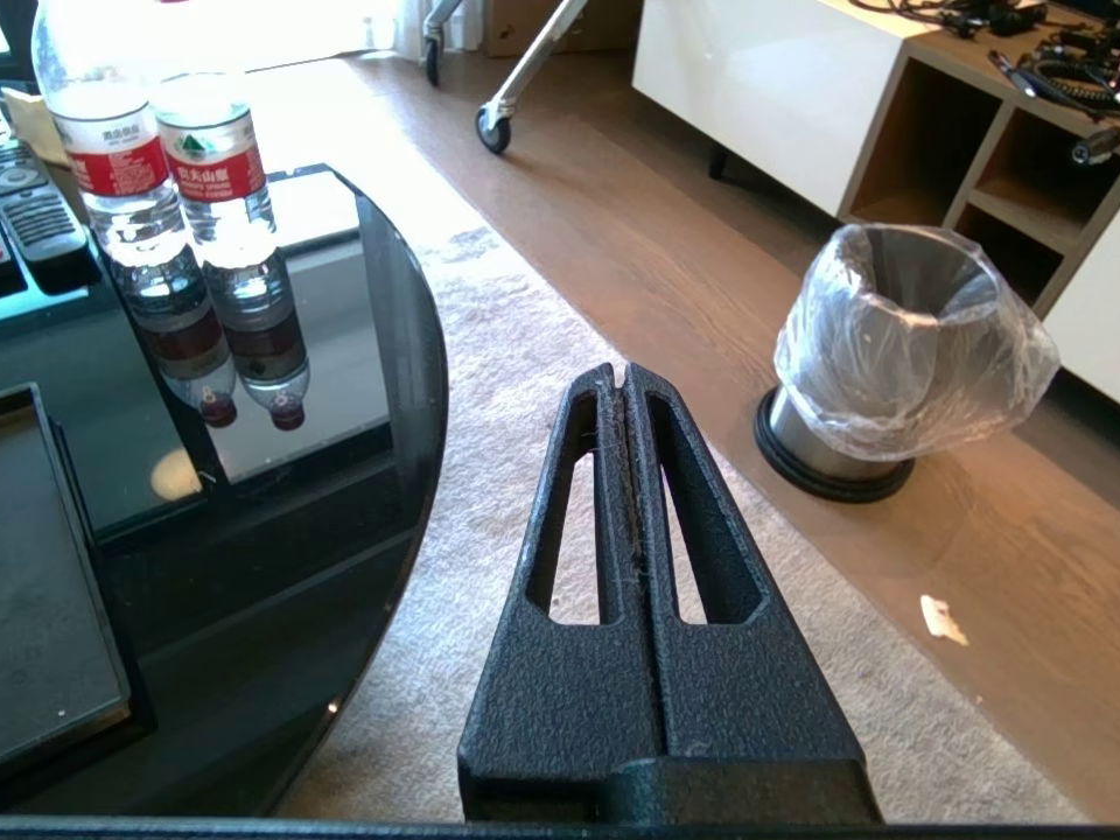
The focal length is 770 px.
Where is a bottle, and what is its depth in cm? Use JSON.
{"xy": [203, 109], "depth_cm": 50.0}
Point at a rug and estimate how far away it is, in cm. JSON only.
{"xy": [950, 774], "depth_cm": 80.4}
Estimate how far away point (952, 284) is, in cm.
93.7
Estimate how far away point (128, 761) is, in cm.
33.4
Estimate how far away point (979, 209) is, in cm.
116.8
